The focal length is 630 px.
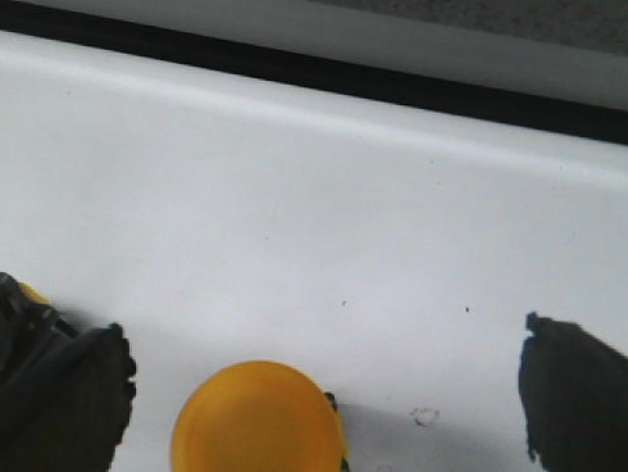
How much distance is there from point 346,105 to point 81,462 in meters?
0.191

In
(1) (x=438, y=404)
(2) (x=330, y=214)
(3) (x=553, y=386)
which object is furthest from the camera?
(2) (x=330, y=214)

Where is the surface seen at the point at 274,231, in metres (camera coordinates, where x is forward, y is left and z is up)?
(0.238, 0.015, 0.002)

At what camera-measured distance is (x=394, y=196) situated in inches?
9.53

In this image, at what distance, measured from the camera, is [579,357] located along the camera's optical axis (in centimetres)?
9.5

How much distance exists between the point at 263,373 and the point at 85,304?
0.109m

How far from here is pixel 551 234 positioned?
23.5 centimetres

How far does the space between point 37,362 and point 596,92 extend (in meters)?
0.212

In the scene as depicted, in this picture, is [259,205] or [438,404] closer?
[438,404]

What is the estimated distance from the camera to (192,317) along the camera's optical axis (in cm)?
22.7

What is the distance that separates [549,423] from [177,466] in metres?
0.080

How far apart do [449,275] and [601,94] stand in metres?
0.089

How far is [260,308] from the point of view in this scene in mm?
228

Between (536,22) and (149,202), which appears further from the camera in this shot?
(149,202)

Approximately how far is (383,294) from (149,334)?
0.085m

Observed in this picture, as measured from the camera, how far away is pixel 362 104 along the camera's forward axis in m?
0.257

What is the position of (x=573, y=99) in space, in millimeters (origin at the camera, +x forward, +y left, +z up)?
(244, -102, 53)

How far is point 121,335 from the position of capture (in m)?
0.113

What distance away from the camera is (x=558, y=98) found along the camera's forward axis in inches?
9.69

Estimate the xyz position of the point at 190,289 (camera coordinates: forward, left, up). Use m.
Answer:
(0.231, 0.045, -0.019)

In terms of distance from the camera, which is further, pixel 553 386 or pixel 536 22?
pixel 536 22

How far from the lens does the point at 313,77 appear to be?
0.855 ft

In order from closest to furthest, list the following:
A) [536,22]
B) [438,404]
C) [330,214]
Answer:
[536,22], [438,404], [330,214]
